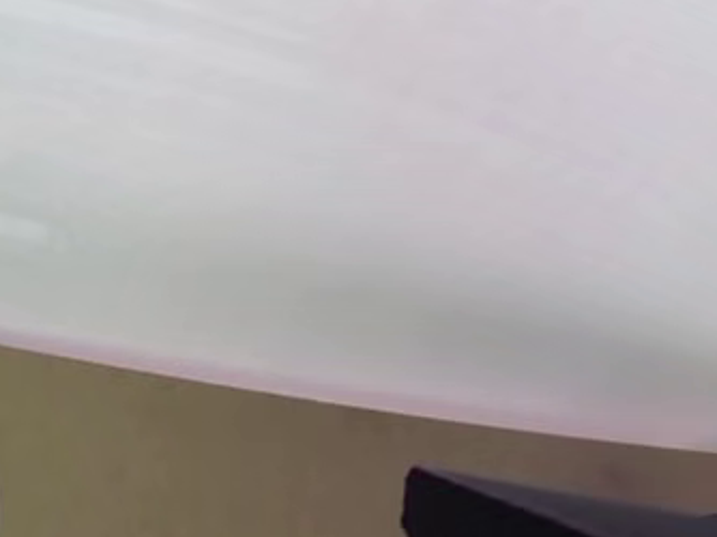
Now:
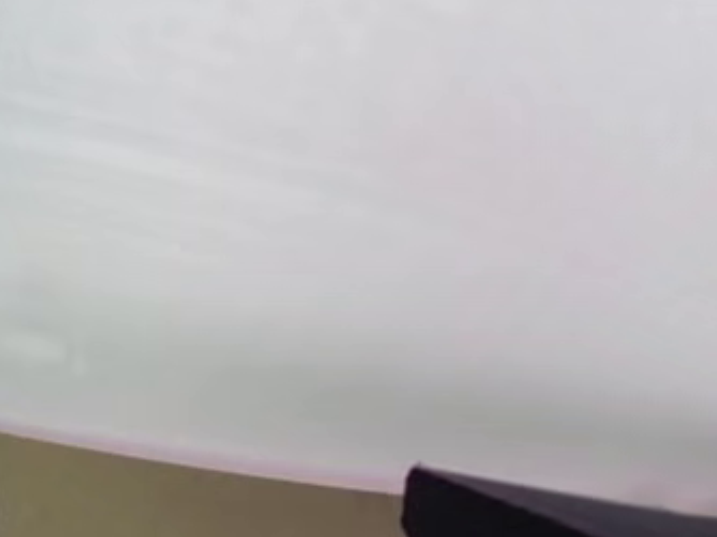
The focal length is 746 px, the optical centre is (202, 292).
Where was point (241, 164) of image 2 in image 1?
[237, 30]
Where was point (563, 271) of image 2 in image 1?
[594, 181]
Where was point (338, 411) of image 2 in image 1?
[331, 318]
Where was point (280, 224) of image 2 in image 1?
[279, 103]
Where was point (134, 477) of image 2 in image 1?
[101, 387]
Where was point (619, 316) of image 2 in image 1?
[646, 236]
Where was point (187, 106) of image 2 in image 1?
out of view
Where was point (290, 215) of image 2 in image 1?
[292, 94]
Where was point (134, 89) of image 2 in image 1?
out of view
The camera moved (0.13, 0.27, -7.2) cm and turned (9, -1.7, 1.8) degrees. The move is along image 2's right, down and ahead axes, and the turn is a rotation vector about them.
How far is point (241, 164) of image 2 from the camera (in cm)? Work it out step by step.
Match in image 1: (237, 30)
Lens distortion: too large to triangulate
Estimated depth ≈ 43.8 cm
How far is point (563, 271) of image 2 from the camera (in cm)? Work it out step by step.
Match in image 1: (594, 181)
Lens distortion: too large to triangulate
Estimated depth ≈ 51.3 cm
